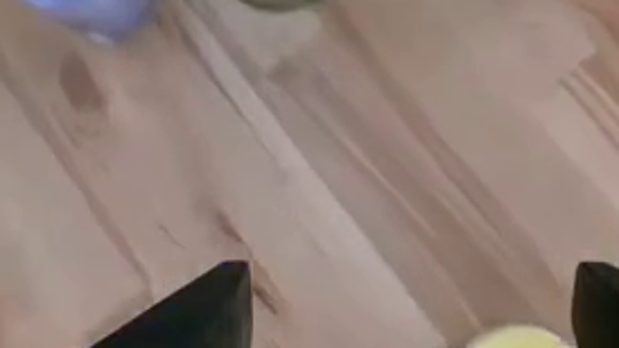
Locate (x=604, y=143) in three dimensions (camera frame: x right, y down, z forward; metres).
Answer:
(0.123, -0.013, 0.296)

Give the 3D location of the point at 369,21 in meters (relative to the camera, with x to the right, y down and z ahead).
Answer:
(0.028, -0.069, 0.330)

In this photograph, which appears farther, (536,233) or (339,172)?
(339,172)

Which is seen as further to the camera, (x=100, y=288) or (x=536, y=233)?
(x=100, y=288)

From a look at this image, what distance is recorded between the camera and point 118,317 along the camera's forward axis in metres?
0.338

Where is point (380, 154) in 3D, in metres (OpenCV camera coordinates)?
(0.032, -0.009, 0.319)

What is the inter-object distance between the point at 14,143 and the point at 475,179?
0.732 ft

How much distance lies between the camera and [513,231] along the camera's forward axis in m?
0.300

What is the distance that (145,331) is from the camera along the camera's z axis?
8.2 centimetres

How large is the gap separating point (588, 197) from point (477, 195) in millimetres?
45

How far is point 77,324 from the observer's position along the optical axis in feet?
1.125

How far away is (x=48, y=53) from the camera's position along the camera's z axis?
37.0 cm

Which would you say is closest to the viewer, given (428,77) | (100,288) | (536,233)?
(536,233)

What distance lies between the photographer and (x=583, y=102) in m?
0.300

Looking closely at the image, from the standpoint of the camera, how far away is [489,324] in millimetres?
297

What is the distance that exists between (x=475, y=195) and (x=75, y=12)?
19.1 centimetres

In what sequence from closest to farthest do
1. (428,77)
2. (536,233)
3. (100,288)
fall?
(536,233)
(428,77)
(100,288)

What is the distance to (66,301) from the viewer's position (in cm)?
34.6

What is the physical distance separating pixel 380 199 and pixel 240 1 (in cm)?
11.6

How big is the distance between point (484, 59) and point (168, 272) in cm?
17.0

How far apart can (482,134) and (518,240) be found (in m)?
0.048

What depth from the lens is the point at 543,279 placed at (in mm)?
294

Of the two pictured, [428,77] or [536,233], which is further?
[428,77]
